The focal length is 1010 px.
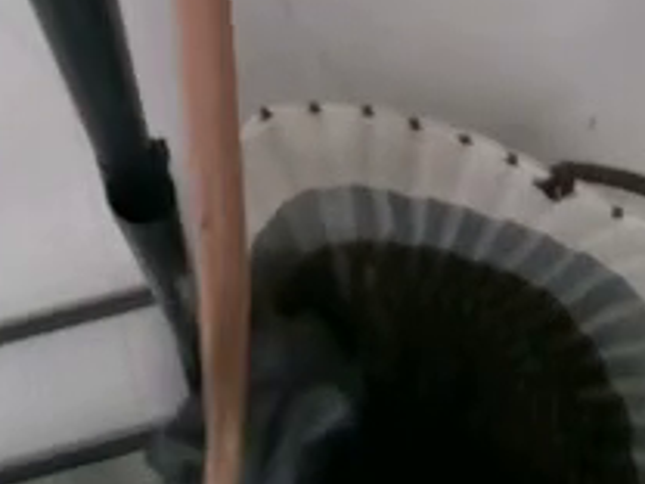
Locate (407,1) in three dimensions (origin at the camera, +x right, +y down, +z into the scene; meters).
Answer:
(0.098, -0.286, 1.184)

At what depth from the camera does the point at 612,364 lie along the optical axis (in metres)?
0.918

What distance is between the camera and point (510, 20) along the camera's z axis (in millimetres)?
1193

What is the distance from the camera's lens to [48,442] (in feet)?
3.425

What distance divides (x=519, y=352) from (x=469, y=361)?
0.049 meters

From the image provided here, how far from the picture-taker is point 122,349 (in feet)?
3.507

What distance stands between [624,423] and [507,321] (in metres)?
0.144

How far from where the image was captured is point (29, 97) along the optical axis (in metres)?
1.112

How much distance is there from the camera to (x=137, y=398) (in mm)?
1062

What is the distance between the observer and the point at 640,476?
92.2 cm

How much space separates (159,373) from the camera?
1.067 metres

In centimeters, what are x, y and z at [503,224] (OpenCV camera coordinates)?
(14.2, -1.5, 81.2)

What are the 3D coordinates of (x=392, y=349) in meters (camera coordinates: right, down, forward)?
(0.065, 0.104, 1.003)

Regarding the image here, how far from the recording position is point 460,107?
1169 millimetres
